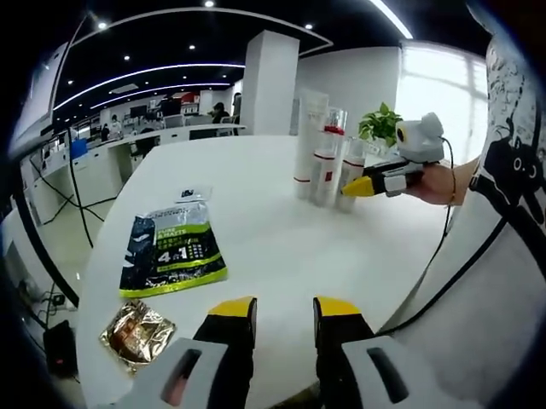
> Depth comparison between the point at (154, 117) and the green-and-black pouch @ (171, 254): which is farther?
Checking the point at (154, 117) against the green-and-black pouch @ (171, 254), the farther from the camera turns out to be the point at (154, 117).
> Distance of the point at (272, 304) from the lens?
The estimated depth of the point at (272, 304) from the camera is 13.2 cm.
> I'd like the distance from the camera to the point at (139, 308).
The camera is separated from the point at (139, 308) by 10.0 cm.
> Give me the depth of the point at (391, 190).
The point at (391, 190) appears at a camera distance of 22.3 cm.
